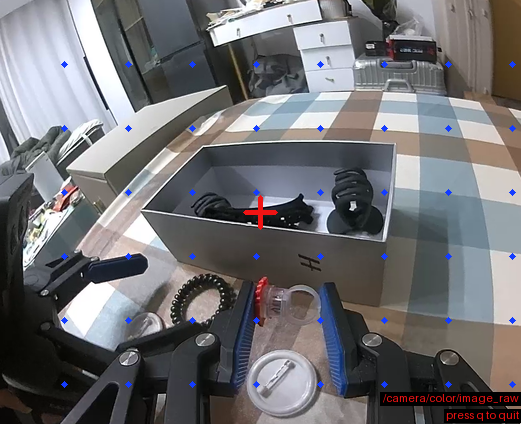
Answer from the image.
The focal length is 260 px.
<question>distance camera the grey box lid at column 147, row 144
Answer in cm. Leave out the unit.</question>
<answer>44.7</answer>
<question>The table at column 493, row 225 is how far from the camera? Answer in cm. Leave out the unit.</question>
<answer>15.2</answer>
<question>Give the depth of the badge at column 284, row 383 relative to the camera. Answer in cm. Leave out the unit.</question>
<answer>12.7</answer>
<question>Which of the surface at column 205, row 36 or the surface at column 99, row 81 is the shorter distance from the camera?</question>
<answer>surface at column 205, row 36</answer>
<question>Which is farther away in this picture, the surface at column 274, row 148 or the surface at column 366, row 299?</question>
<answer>surface at column 274, row 148</answer>
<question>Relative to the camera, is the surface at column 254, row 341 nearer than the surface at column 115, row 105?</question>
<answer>Yep.</answer>
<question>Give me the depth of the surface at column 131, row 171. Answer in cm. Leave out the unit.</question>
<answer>43.2</answer>
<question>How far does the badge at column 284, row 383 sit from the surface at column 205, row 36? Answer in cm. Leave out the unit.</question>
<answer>206.7</answer>
